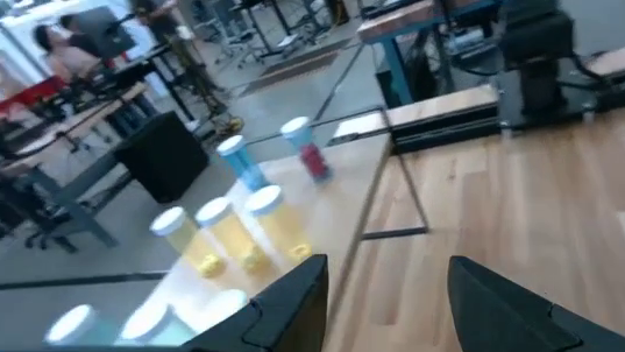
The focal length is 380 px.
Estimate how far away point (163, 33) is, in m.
3.910
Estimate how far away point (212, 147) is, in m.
3.788
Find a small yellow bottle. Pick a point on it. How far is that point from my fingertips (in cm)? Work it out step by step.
Where the fingertips would meet: pixel (396, 274), depth ~ 11.0 cm
Small yellow bottle: pixel (173, 226), depth ~ 29.9 cm
Forward = object depth - fingertip depth = 29.9 - 11.0 = 18.9 cm
Right of the fingertips ~ -15.9 cm
Down from the fingertips ~ -0.4 cm
Distance = sqrt(forward**2 + right**2 + down**2) = sqrt(18.9**2 + (-15.9)**2 + (-0.4)**2) = 24.7 cm
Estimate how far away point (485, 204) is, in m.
0.473
